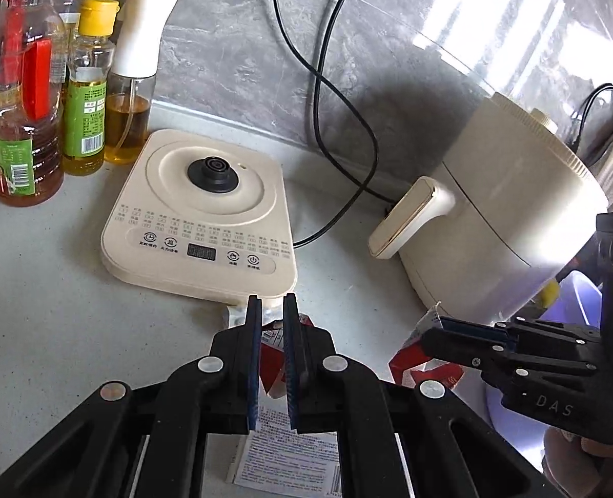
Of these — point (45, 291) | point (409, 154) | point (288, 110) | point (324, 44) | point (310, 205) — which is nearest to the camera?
point (45, 291)

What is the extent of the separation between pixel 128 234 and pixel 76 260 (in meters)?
0.056

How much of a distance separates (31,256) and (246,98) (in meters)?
0.304

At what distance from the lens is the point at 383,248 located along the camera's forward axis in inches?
13.93

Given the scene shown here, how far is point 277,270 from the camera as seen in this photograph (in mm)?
274

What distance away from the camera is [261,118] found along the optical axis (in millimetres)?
382

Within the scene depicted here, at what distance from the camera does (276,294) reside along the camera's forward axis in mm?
257

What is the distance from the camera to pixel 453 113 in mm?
406

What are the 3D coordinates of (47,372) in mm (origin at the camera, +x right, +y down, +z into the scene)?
(-171, 90, 148)

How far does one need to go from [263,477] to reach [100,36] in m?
0.365

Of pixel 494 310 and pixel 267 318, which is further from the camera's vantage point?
pixel 494 310

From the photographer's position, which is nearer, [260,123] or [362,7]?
[362,7]

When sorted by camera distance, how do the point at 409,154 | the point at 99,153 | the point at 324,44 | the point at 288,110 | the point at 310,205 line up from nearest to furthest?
the point at 99,153 → the point at 324,44 → the point at 288,110 → the point at 310,205 → the point at 409,154

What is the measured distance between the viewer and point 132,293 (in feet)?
0.735

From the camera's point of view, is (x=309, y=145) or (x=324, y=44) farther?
(x=309, y=145)

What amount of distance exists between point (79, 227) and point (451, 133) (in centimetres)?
50.4

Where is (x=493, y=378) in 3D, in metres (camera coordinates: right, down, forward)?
(0.097, 0.067, 0.131)

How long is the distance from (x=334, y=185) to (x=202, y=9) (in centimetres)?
29.9

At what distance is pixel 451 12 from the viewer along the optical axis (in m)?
0.290

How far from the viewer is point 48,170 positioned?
21.4 cm

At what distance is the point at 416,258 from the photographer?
14.88 inches

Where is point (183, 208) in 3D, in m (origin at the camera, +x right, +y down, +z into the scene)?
(-0.113, -0.037, 0.274)
